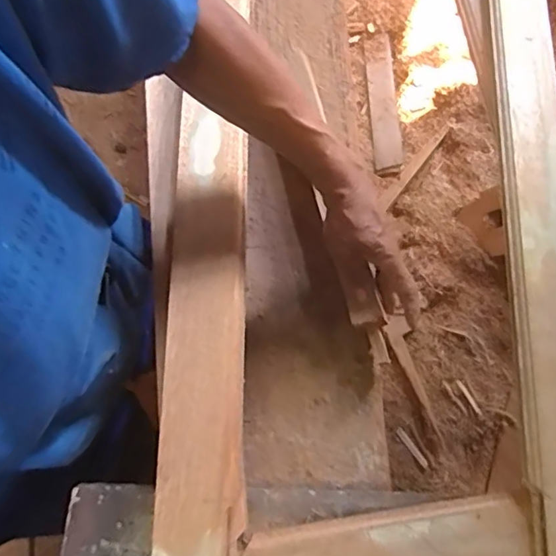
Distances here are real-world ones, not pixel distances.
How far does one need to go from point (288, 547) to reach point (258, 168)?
1.403 ft

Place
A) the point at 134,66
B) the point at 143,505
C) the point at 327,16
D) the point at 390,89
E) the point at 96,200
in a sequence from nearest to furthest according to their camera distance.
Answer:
the point at 134,66, the point at 96,200, the point at 143,505, the point at 327,16, the point at 390,89

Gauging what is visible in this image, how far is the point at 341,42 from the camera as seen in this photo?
742 millimetres

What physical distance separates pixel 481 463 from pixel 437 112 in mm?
806

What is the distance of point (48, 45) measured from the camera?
0.327 metres

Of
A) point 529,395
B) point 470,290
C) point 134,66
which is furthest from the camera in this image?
point 470,290

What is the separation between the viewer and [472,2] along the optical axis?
65.1 cm

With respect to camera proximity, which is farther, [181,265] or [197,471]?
[181,265]

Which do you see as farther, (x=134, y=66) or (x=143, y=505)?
(x=143, y=505)

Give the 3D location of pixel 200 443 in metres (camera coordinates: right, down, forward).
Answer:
(-0.063, 0.144, 0.490)

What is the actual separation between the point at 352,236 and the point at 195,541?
297 mm

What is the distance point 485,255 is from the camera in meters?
1.037

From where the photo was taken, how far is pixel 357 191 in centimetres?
50.3

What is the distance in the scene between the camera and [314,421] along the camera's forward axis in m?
0.589

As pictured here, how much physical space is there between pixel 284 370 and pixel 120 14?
0.393 meters

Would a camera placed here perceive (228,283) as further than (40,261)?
Yes

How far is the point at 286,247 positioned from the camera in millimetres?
654

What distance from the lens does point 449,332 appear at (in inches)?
41.16

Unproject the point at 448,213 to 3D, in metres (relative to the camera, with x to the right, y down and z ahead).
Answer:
(0.380, -0.144, 1.113)

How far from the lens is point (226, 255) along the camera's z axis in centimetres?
54.7

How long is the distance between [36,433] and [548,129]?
576 mm

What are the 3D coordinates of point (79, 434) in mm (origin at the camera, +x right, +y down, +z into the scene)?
(-190, 152, 569)

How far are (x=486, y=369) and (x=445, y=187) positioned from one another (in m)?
0.412
